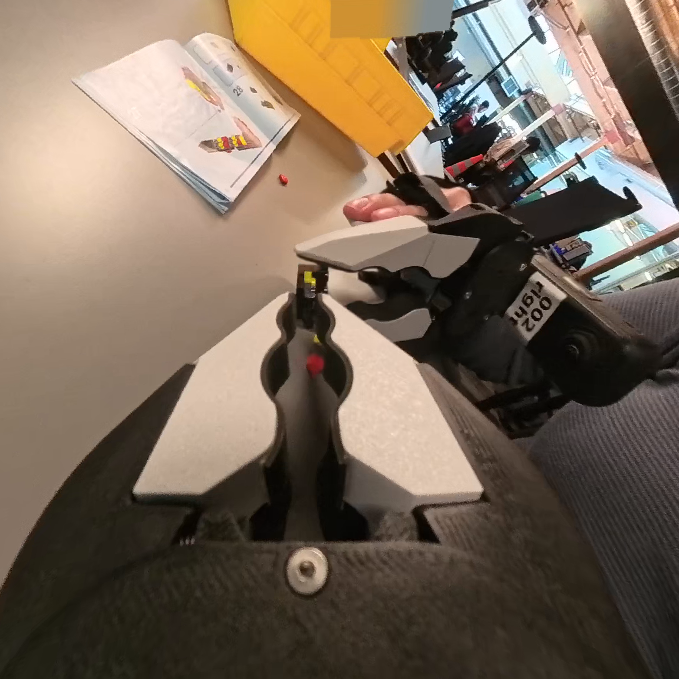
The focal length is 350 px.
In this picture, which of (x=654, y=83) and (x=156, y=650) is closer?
(x=156, y=650)

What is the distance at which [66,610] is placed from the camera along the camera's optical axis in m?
0.05

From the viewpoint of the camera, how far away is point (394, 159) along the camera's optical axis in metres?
0.67

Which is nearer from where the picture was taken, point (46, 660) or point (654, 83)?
point (46, 660)

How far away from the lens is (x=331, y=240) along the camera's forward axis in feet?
0.51

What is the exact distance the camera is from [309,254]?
152 mm

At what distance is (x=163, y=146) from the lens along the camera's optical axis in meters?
0.20

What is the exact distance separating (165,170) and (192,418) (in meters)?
0.19

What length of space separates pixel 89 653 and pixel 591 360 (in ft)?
0.72

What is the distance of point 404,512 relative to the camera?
0.07m

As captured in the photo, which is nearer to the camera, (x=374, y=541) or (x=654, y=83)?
(x=374, y=541)

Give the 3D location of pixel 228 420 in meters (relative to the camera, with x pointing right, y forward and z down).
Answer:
(-0.025, 0.077, 0.018)

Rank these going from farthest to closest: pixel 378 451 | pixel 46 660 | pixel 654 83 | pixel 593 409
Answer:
pixel 654 83 > pixel 593 409 > pixel 378 451 > pixel 46 660

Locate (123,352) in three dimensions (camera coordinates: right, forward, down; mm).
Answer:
(-89, 136, 5)

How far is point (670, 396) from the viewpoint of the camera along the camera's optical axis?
27.5 centimetres

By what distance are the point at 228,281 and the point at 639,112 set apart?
7.37m

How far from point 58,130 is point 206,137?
0.321ft

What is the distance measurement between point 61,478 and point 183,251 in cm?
12.2

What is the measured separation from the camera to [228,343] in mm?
101

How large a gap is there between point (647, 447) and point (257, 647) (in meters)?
0.31

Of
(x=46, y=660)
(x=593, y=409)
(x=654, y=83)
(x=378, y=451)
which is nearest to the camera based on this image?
(x=46, y=660)

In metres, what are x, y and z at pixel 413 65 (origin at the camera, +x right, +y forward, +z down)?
(0.421, 2.077, -1.627)

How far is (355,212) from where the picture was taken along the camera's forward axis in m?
0.19
